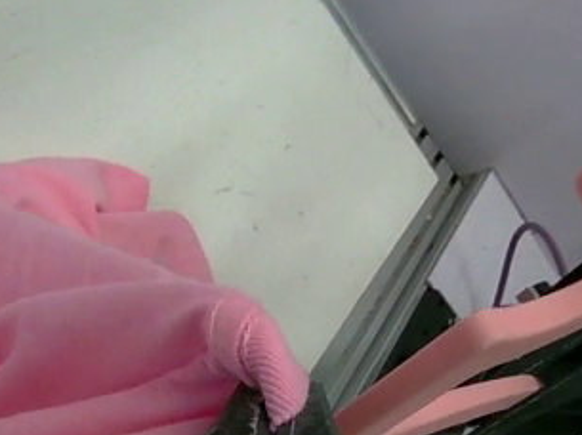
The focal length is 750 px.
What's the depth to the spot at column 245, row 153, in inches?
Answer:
22.6
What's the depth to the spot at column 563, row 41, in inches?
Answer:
27.2
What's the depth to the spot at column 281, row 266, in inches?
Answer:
22.2
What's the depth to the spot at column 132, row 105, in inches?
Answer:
20.3
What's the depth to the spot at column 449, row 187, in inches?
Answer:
30.7
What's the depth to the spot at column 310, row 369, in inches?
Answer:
21.8
